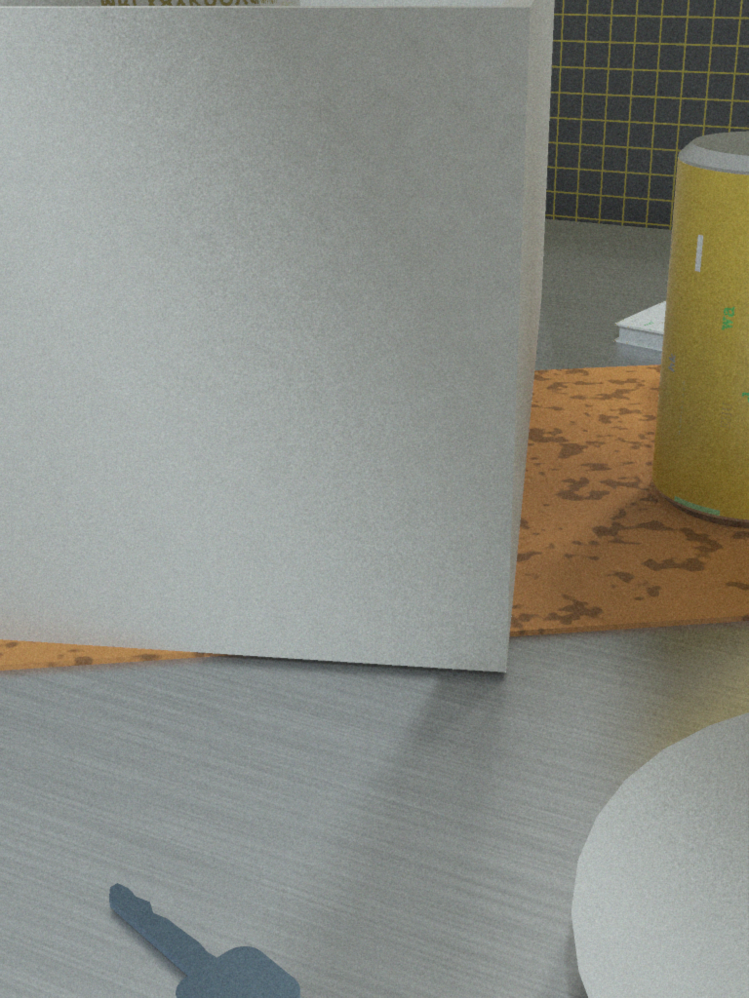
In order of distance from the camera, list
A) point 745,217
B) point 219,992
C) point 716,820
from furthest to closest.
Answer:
point 745,217 → point 716,820 → point 219,992

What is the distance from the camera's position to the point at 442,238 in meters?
0.315

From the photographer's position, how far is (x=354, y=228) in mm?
317

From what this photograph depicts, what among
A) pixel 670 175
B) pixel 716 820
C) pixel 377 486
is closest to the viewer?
pixel 716 820

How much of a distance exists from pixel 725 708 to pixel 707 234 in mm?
154

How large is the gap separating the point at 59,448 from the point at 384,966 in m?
0.164

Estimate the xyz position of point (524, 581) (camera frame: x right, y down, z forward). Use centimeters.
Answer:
(4.6, 2.6, 40.9)

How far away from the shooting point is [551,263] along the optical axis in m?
0.801

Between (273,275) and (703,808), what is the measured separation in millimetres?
160

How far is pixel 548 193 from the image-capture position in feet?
3.198

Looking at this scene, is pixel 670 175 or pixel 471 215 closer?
pixel 471 215

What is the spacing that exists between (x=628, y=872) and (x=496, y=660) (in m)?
0.105

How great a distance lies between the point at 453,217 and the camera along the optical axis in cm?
31.3

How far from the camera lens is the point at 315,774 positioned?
1.050 ft

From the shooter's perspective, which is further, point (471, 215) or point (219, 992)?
point (471, 215)

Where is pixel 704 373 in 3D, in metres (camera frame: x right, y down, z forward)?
(0.107, -0.041, 0.428)

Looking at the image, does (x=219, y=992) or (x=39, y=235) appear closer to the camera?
(x=219, y=992)

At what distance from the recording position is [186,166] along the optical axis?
12.46 inches

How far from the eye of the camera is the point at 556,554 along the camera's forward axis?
427mm

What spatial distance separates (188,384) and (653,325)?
35.9 centimetres

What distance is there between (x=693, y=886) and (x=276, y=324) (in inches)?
6.44

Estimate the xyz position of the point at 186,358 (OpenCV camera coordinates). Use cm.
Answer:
(-4.8, -3.6, 33.6)

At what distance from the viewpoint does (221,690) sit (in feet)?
1.166
